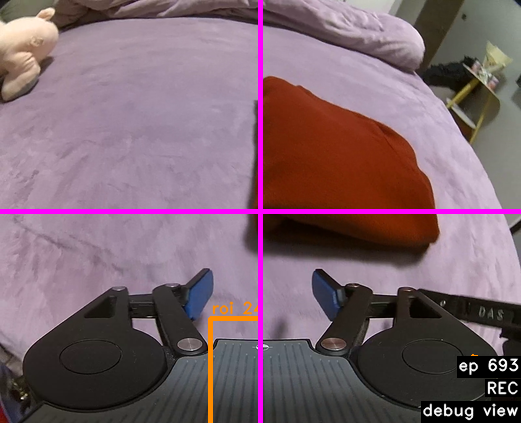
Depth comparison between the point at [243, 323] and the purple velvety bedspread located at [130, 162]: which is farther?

purple velvety bedspread located at [130, 162]

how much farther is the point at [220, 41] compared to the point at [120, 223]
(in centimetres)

29.3

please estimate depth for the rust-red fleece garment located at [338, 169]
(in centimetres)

22.6

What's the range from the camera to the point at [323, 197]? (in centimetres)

20.4

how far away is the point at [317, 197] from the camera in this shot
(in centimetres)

20.2

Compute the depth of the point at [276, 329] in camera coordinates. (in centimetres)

18.8

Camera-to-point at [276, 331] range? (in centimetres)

18.8

